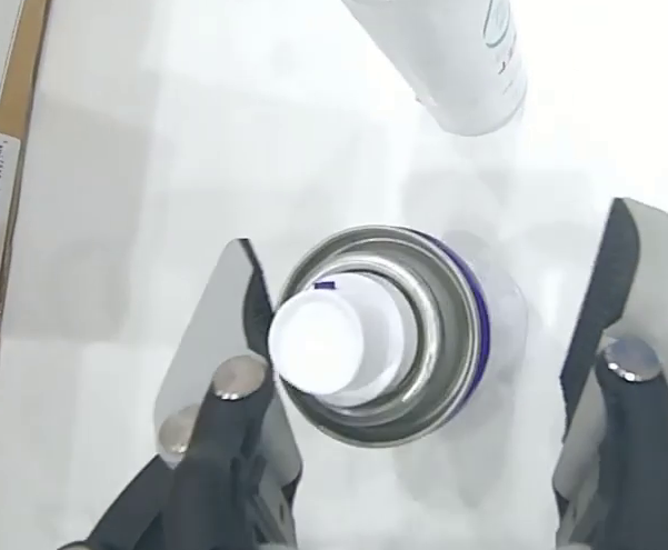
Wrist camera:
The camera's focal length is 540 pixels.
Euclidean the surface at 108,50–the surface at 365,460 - 222 millimeters
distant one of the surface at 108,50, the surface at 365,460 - the surface at 108,50
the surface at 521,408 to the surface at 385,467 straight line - 56 millimeters
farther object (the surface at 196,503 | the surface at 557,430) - the surface at 557,430
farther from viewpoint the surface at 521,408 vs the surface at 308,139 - the surface at 308,139
